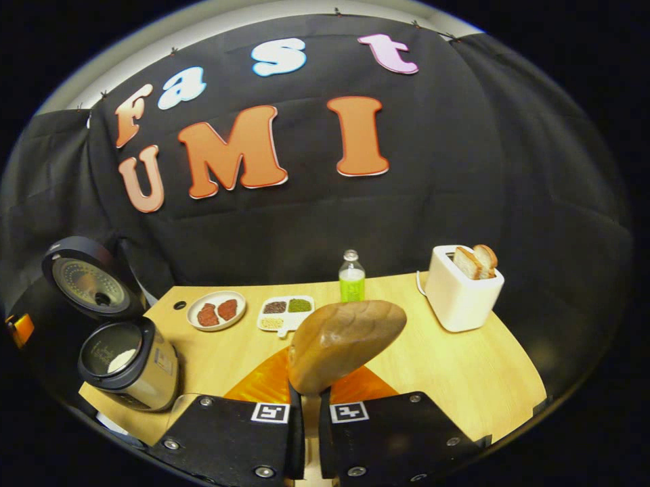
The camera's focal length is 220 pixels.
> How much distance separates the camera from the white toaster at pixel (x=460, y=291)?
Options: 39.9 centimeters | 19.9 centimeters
39.9 centimeters
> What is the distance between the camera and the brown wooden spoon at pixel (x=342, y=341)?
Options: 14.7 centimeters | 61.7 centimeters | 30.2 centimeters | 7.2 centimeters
7.2 centimeters
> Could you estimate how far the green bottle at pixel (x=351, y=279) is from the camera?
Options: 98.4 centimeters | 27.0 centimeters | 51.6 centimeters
51.6 centimeters
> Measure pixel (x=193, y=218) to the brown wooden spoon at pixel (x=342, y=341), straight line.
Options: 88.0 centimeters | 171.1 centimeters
88.0 centimeters
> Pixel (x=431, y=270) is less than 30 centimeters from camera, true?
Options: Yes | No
No
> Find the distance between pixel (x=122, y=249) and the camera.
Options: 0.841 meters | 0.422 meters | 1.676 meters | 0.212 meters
0.841 meters
